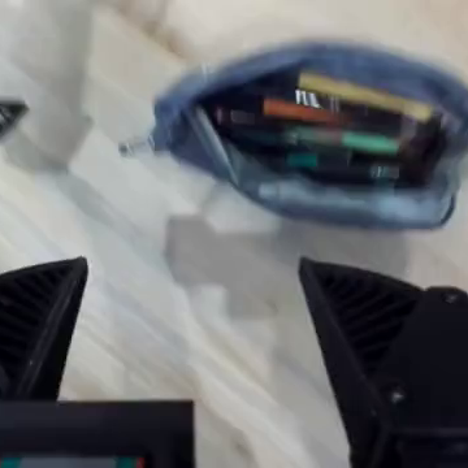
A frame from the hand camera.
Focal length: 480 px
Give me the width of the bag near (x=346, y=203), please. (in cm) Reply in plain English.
The real-world width of the bag near (x=346, y=203) is close to 11.3 centimeters.
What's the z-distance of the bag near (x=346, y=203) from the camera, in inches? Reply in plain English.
Measured from the camera, the bag near (x=346, y=203) is 12.5 inches away.
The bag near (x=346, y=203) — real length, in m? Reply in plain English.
The longest measurement of the bag near (x=346, y=203) is around 0.219 meters.
